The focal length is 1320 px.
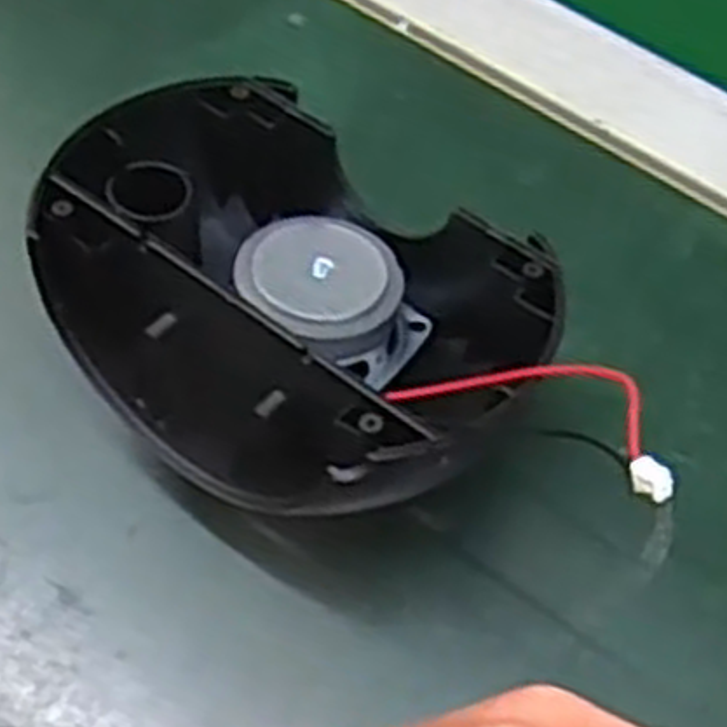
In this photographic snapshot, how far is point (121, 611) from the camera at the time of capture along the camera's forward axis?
35.0 cm

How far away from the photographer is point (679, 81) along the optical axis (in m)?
0.436

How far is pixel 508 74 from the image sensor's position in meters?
0.437

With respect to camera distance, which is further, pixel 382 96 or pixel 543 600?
pixel 382 96

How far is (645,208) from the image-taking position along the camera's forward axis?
41.0 cm

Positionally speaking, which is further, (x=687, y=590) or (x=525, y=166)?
(x=525, y=166)

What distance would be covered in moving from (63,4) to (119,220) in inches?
6.60

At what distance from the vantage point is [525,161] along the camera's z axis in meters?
0.416

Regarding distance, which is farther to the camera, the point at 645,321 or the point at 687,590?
the point at 645,321

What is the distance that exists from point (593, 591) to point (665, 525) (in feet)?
0.095

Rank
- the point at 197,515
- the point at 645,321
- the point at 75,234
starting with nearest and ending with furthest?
the point at 75,234 → the point at 197,515 → the point at 645,321

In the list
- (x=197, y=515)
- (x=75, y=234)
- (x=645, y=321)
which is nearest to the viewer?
(x=75, y=234)

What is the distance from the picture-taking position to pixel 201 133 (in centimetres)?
36.1

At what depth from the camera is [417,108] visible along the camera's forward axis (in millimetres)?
428

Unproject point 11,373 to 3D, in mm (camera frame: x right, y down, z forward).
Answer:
(-101, 3, 379)

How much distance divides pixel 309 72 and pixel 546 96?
0.079m

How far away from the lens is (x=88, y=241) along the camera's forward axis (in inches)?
12.77

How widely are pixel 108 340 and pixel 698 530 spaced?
0.167 m

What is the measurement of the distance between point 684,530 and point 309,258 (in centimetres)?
12.7

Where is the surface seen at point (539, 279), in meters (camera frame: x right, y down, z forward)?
(0.043, -0.021, 0.325)

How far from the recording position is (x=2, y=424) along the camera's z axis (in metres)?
0.373

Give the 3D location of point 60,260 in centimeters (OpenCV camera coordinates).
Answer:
(-7.4, -2.5, 32.4)

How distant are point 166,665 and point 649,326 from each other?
0.170 metres
